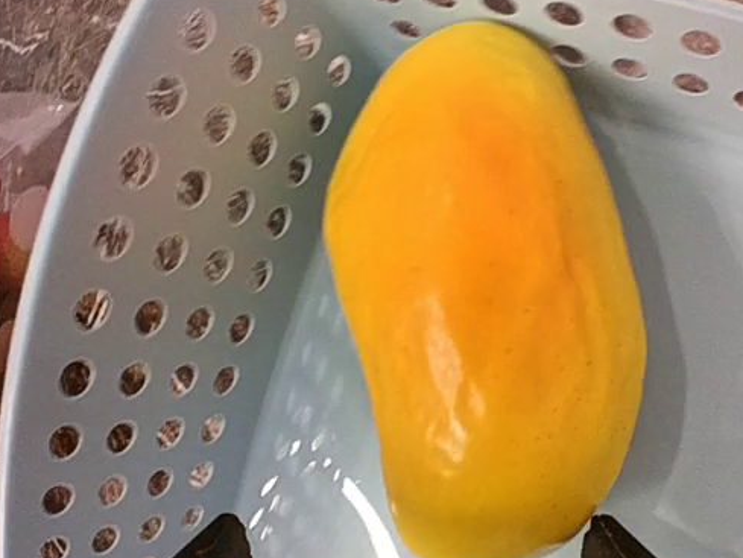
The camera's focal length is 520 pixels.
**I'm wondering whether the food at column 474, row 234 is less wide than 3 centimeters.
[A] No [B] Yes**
A

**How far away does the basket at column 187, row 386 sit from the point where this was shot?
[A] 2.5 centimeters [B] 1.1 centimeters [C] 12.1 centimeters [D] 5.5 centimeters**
C

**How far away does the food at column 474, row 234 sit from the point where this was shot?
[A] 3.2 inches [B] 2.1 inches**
A

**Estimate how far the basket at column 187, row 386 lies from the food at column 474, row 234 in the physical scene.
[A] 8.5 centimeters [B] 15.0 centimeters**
A

